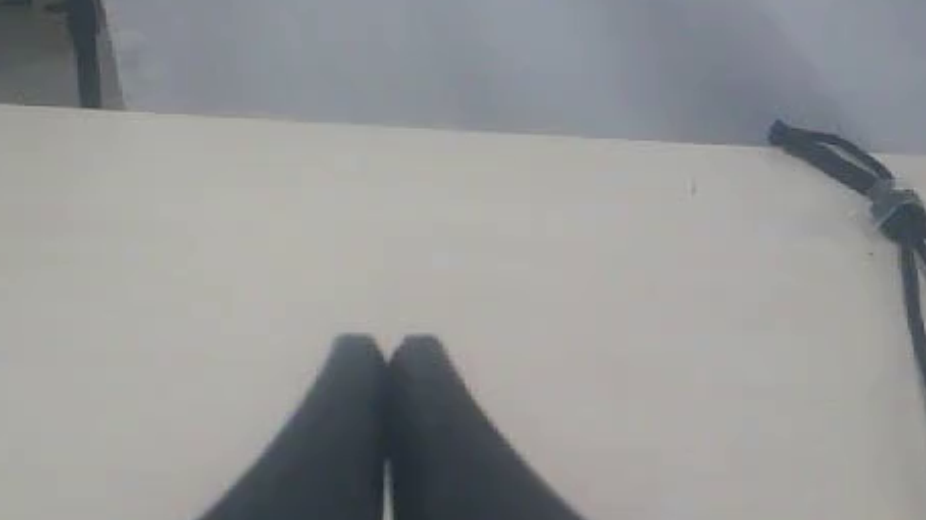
### i wonder if the knot is wider than 49 mm
Return a boolean.
False

